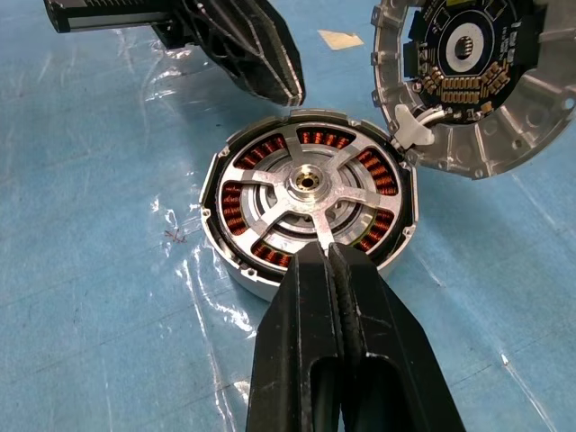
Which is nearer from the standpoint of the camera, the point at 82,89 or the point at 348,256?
the point at 348,256

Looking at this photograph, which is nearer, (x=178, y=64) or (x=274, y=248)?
(x=274, y=248)

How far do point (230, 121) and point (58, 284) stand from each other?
0.133m

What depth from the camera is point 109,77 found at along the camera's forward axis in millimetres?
257

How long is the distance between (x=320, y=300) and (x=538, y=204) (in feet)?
0.549

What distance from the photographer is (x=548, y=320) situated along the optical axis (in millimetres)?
152

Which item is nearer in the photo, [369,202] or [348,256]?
[348,256]

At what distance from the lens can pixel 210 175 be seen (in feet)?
0.514

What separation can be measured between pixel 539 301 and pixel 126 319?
0.187 metres

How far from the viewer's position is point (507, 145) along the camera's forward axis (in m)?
0.115

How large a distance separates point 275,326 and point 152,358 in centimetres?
11.2

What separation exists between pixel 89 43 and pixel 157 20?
0.161 m

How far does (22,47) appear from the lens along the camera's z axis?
28.4cm

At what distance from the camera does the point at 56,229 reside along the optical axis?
7.60 inches

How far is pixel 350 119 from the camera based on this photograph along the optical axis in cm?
16.9

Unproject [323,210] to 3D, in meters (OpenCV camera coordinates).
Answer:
(0.016, -0.003, 0.145)

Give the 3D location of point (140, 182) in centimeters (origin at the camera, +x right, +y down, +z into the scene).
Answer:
(-8.2, -2.0, 20.6)

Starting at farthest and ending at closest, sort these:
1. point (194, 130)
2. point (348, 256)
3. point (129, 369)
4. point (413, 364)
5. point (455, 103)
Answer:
point (194, 130) → point (129, 369) → point (455, 103) → point (348, 256) → point (413, 364)

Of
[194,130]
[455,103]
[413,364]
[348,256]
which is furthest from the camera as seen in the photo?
[194,130]

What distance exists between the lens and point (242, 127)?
0.223m

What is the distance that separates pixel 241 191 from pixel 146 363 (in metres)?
0.086

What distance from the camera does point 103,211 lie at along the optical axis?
0.647 ft

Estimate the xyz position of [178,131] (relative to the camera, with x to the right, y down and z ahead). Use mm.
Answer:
(-66, -54, 225)
